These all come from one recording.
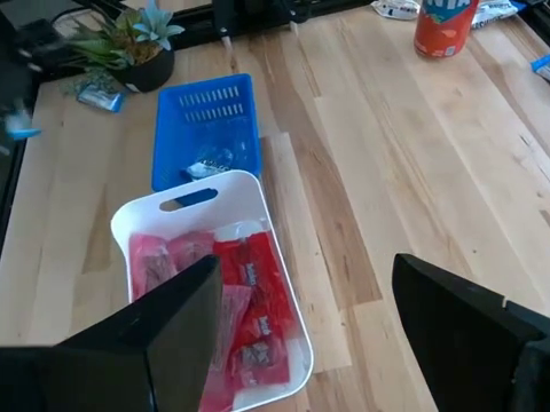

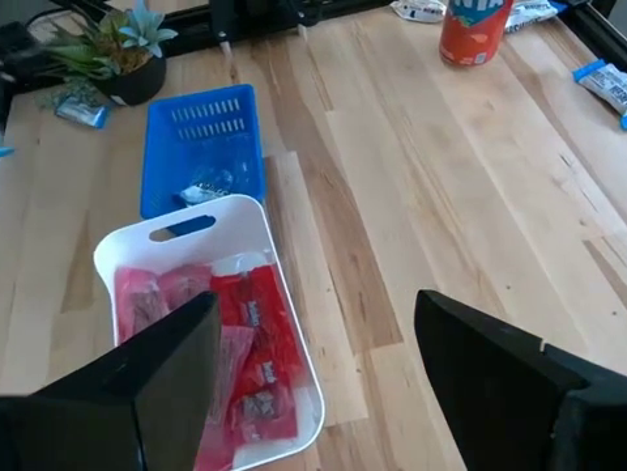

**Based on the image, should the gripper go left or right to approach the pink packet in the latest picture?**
left

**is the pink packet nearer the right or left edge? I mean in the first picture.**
left

